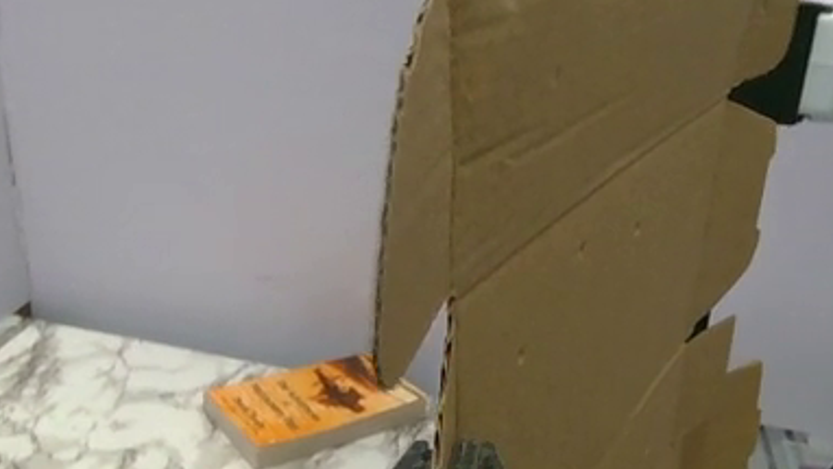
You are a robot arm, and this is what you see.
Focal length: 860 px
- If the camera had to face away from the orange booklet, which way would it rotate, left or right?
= right
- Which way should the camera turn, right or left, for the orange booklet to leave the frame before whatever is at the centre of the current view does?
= right
